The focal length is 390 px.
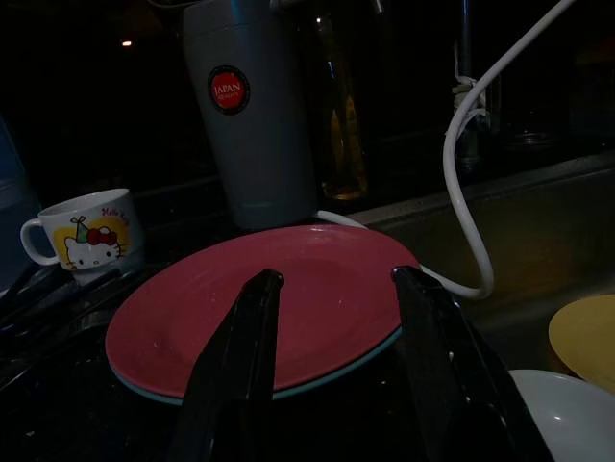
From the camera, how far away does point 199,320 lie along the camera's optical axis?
0.293 metres

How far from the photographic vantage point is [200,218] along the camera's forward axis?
1.813 ft

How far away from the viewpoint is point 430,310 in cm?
8.1

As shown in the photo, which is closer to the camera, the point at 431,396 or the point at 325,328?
the point at 431,396

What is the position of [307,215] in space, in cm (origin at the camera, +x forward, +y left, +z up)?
(47.2, 0.3, 1.5)

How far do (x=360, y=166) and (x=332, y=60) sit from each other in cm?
13.4

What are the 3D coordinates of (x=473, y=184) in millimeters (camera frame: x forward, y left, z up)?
(528, -221, 58)

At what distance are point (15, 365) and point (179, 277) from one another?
0.406ft

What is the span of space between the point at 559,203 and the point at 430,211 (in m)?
0.187

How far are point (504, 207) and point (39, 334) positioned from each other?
1.726 feet

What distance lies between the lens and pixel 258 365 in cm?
7.1

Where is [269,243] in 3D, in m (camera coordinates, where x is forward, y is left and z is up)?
(0.371, 0.037, -0.015)

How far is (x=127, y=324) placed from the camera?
27.2cm

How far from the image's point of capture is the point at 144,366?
0.224 meters

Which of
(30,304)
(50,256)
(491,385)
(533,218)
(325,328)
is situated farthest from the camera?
(533,218)

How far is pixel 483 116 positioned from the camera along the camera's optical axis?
0.513 meters

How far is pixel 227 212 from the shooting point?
1.825 feet

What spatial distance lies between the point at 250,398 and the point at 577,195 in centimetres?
60.6

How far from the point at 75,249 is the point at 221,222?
18.6 centimetres

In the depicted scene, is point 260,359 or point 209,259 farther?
point 209,259

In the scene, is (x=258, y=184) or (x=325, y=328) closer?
(x=325, y=328)

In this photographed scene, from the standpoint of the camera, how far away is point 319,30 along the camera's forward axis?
17.78 inches

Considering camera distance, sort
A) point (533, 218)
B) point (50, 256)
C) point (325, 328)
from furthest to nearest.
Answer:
point (533, 218) → point (50, 256) → point (325, 328)
